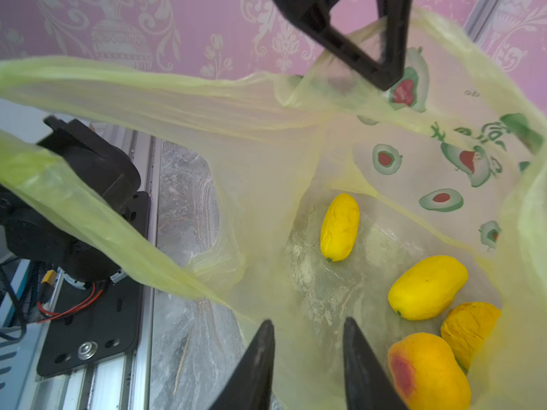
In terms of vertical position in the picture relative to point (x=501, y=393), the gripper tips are further up.
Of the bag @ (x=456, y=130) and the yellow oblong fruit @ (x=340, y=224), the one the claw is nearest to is the bag.
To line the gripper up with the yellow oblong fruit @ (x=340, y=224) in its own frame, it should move 4.9 cm to the right and 8.0 cm down.
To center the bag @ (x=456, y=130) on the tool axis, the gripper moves 10.7 cm to the right and 5.5 cm up.
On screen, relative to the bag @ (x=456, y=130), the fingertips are lower.
